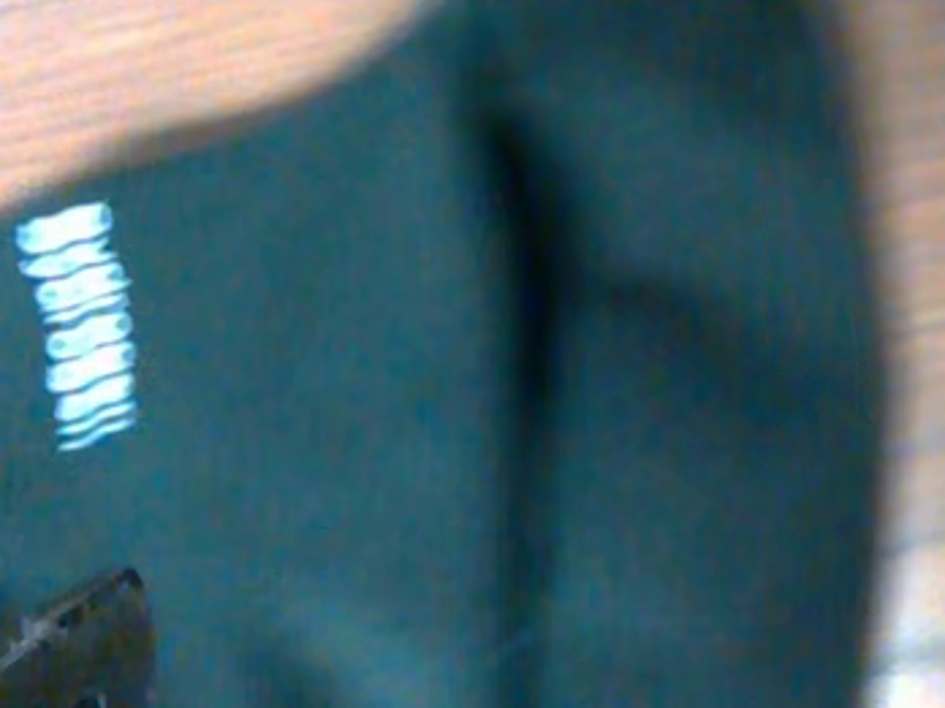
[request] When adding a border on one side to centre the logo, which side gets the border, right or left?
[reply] left
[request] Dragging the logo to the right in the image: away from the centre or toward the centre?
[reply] toward the centre
